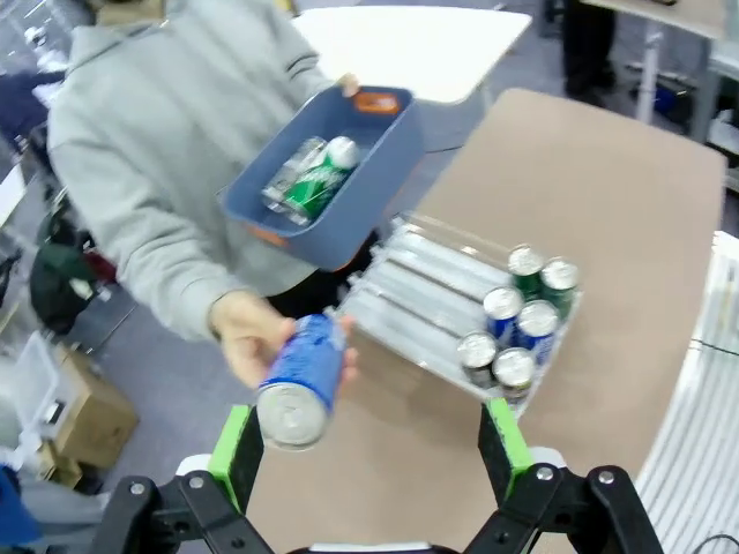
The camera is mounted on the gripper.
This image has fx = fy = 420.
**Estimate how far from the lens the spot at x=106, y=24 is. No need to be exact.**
18 in

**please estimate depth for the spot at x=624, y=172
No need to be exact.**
29 in

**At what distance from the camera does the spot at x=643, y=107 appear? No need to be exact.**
58 in

